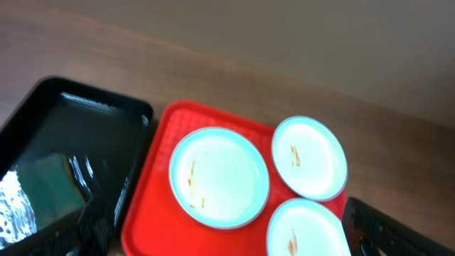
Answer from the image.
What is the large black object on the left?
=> It is a black tray with raised edges.
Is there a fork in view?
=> No, there is no fork in view.
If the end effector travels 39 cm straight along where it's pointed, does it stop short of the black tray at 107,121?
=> No
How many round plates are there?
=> Three plates.
